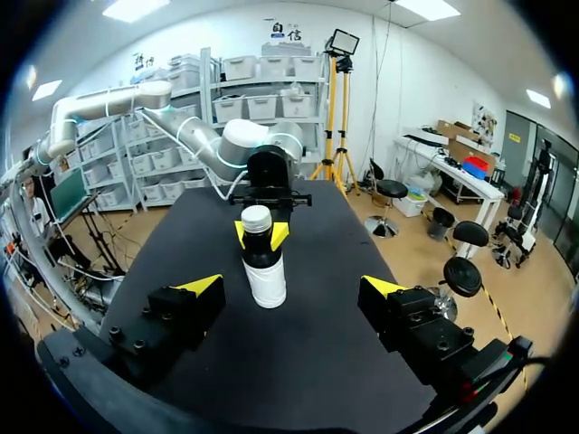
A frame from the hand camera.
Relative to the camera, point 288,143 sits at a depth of 15 in.
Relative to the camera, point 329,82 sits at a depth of 57 in.
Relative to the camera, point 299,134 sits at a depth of 18 in.
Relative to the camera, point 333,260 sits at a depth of 17 in.
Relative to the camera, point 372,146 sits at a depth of 93 in.
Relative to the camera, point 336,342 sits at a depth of 10 in.
